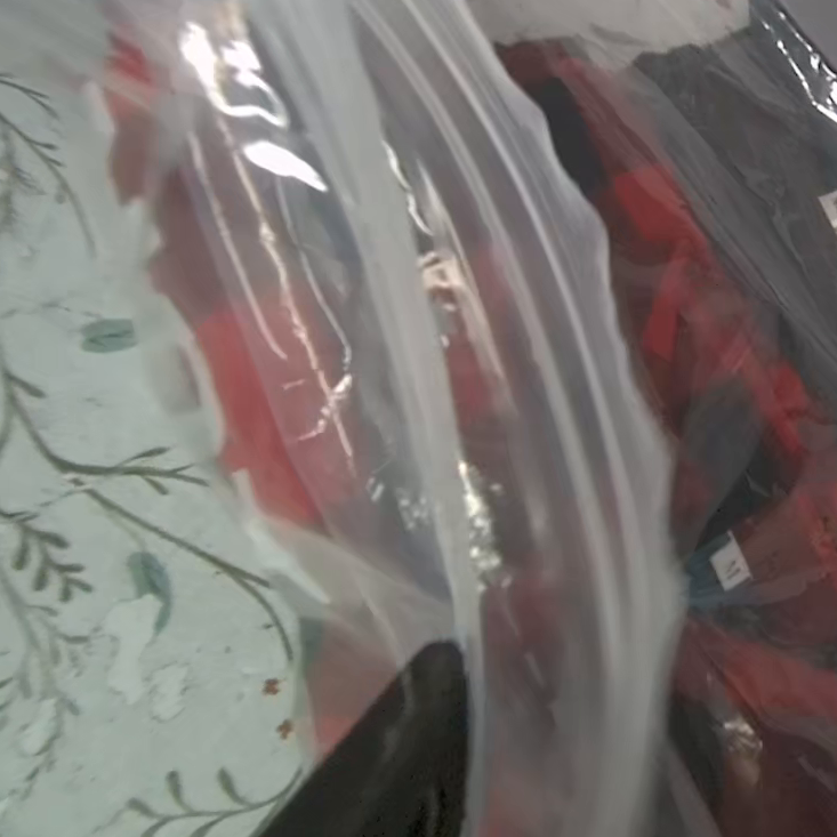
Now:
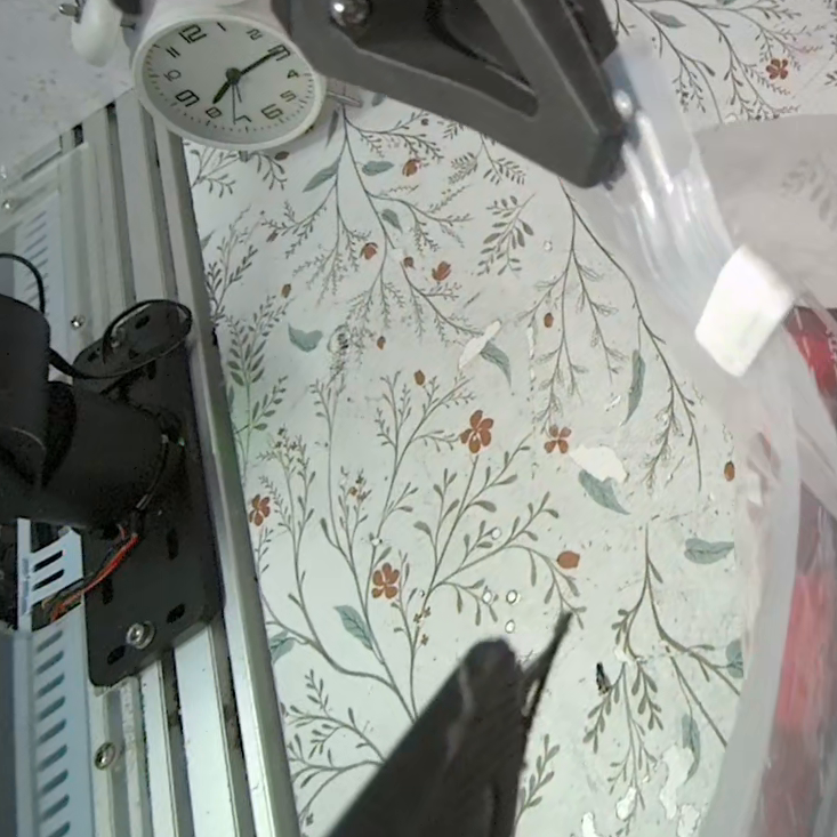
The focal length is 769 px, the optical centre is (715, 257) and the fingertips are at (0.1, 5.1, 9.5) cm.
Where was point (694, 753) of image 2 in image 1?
[161, 595]
